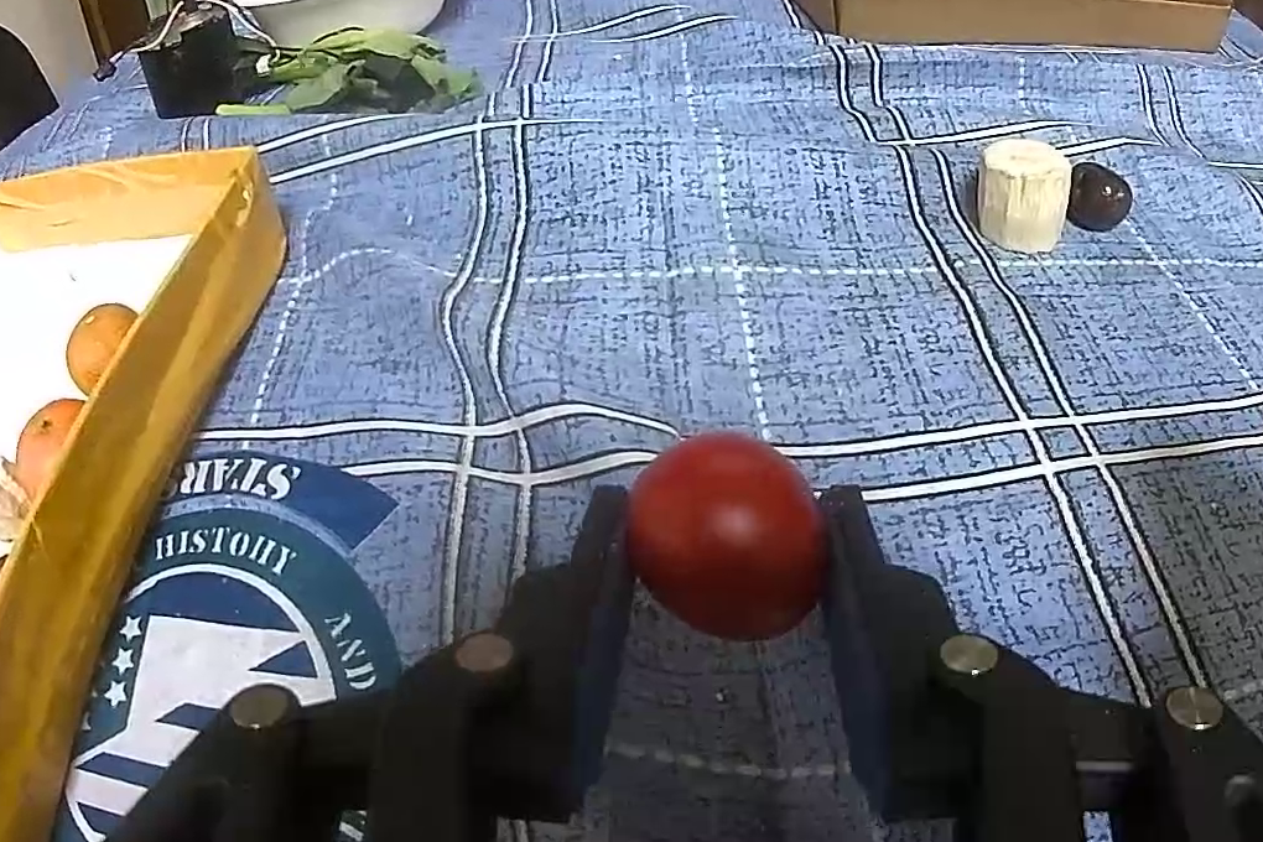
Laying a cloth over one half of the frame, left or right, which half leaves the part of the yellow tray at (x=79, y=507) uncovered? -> right
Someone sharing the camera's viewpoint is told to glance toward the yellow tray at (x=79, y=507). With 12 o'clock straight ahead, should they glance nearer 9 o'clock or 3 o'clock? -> 9 o'clock
